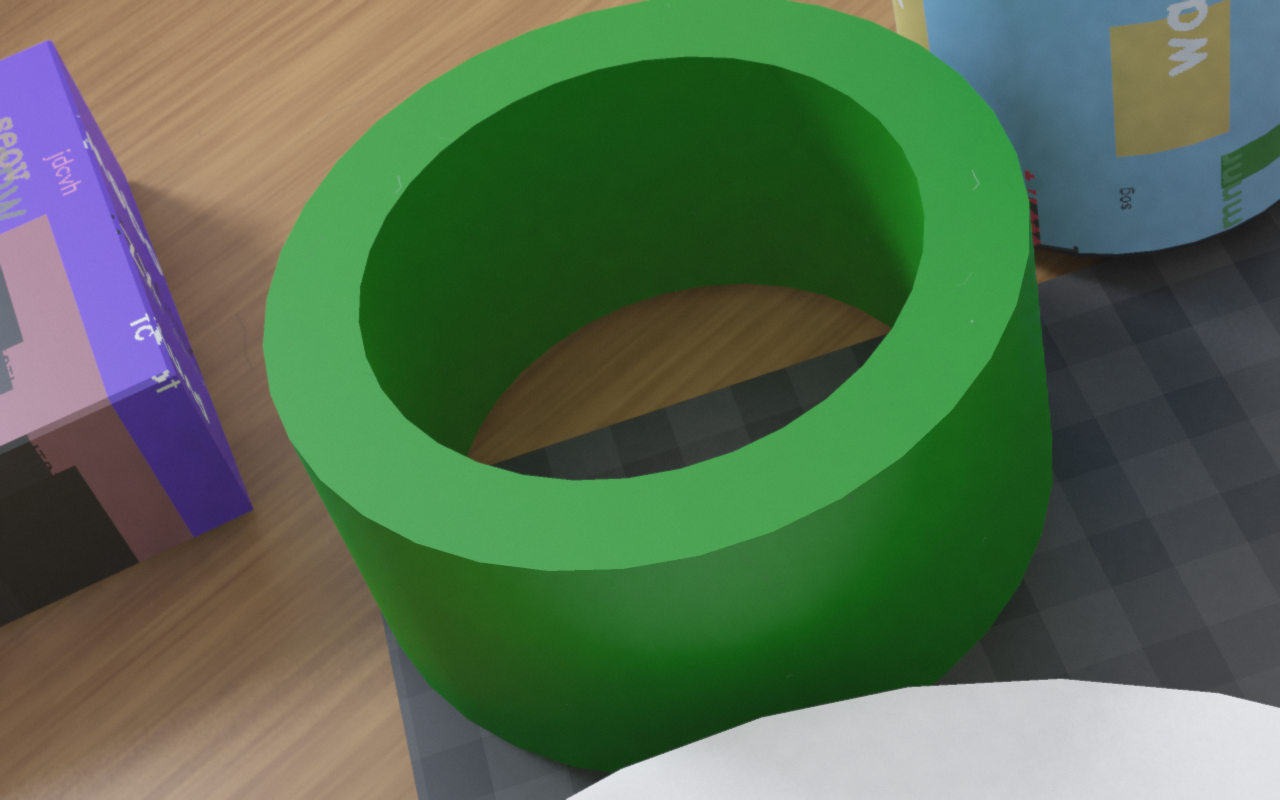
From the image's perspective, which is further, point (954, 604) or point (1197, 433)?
point (1197, 433)

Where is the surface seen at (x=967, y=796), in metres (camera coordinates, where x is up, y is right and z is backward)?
(-0.047, 0.039, -0.249)

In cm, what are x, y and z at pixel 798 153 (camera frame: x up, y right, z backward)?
(3.6, 2.3, -30.7)

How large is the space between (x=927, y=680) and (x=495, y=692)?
0.057m

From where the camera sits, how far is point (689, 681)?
26.3cm

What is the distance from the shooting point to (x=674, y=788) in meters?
0.253

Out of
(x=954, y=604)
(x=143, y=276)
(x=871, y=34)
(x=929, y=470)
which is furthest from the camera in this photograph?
(x=143, y=276)

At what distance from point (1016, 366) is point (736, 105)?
0.216ft

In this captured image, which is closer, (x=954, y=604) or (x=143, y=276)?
(x=954, y=604)

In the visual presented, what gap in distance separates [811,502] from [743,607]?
0.055ft

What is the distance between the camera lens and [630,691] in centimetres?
26.5

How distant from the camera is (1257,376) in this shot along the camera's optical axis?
0.303 meters

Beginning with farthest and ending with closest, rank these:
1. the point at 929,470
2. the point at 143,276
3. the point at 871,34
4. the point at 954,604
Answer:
the point at 143,276 → the point at 871,34 → the point at 954,604 → the point at 929,470

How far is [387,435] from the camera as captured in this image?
265 mm

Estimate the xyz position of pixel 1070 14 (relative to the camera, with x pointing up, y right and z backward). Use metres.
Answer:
(0.052, 0.058, -0.283)

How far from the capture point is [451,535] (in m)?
0.253

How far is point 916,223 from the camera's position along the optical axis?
0.943 ft

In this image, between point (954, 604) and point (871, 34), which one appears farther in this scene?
point (871, 34)

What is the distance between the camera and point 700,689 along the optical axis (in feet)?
0.867

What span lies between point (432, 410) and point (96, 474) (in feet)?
0.165

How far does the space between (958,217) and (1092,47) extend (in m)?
0.037

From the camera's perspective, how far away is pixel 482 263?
1.035ft

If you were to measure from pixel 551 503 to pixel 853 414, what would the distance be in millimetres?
38
